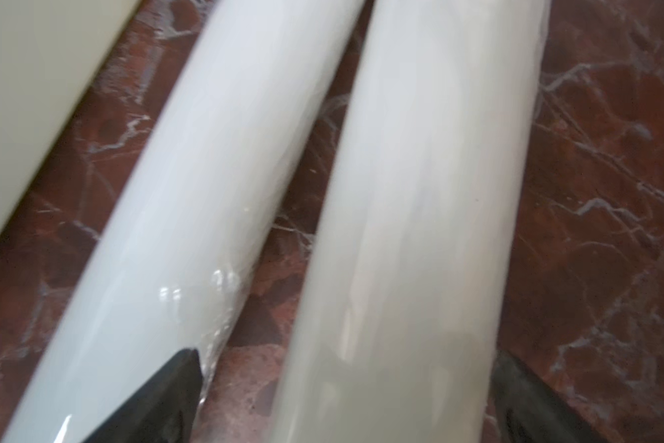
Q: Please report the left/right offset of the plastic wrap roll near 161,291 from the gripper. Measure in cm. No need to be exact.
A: 6cm left, more or less.
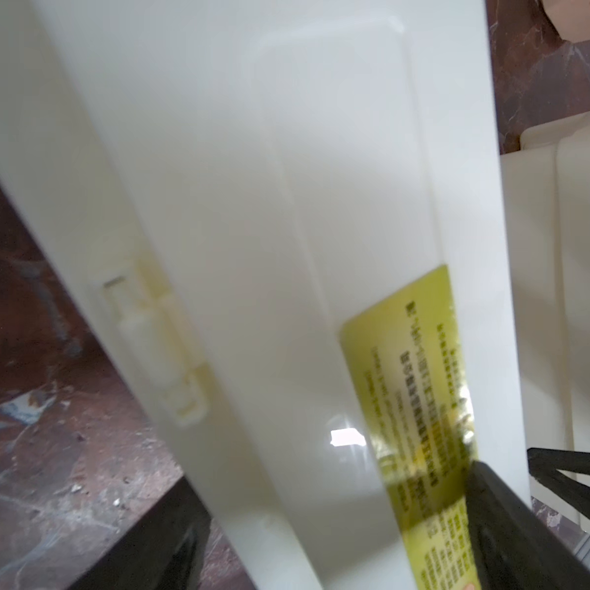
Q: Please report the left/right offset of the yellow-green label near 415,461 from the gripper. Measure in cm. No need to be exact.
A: 2cm right, more or less.
